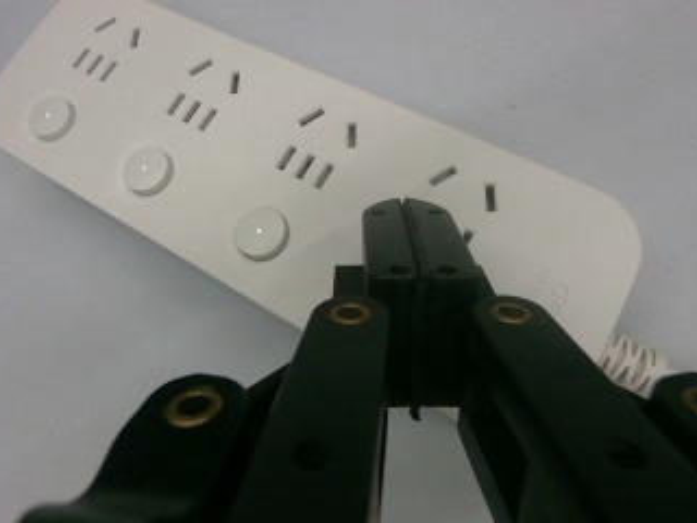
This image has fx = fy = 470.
### Would the white power strip at column 231, row 162 be farther from the viewpoint than point column 160, row 502?
a. No b. Yes
b

### How far away does point column 591, row 142 sit from the point where this was shot?
a. 6 inches b. 9 inches
a

### From the camera's point of view, which is nearer: point column 373, row 336 or point column 49, row 192?
a. point column 373, row 336 b. point column 49, row 192
a

### I'd like to know the distance between the white power strip at column 231, row 162 and point column 160, row 502.
a. 4 inches b. 2 inches
a

